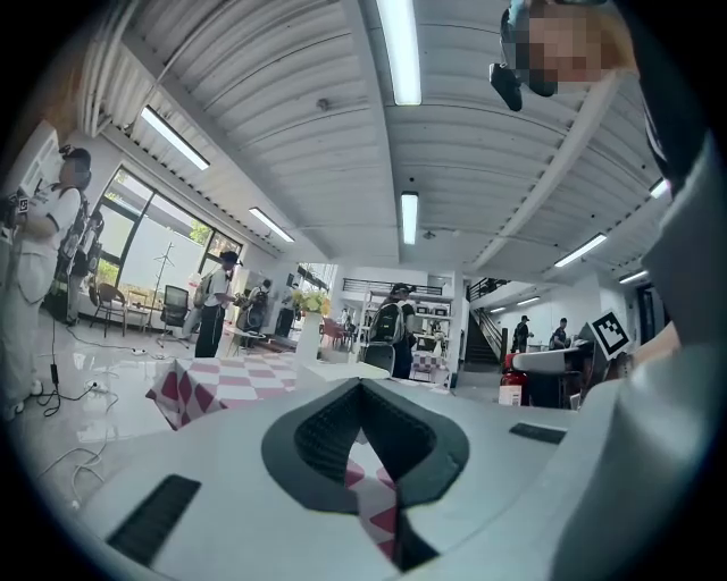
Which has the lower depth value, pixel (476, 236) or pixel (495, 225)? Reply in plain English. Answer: Pixel (495, 225) is in front.
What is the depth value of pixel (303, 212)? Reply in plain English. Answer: Depth: 10.2 ft.
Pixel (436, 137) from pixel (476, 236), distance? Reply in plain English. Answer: Estimated: 7.2 ft.
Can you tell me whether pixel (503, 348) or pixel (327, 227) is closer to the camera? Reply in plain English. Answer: Pixel (327, 227), by the look of it.
